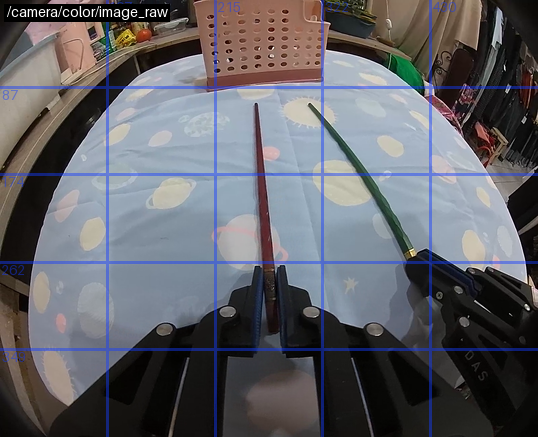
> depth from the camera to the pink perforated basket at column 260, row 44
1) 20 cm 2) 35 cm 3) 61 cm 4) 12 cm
1
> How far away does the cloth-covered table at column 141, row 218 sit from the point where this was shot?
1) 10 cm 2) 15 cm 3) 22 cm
2
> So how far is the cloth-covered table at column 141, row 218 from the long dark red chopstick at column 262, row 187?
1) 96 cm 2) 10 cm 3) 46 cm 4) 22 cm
2
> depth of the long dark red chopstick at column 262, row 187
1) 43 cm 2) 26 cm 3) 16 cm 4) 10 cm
3
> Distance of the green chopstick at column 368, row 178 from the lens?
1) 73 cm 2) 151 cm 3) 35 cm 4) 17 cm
4
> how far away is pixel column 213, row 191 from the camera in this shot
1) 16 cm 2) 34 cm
1
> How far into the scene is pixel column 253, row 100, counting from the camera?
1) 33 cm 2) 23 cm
2
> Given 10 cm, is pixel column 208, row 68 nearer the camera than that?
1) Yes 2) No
2
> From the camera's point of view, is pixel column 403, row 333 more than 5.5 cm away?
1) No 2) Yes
2
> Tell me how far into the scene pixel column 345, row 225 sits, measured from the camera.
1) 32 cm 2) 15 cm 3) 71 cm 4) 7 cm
2
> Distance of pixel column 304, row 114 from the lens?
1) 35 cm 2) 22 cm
2
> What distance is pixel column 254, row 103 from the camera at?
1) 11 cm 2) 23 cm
2
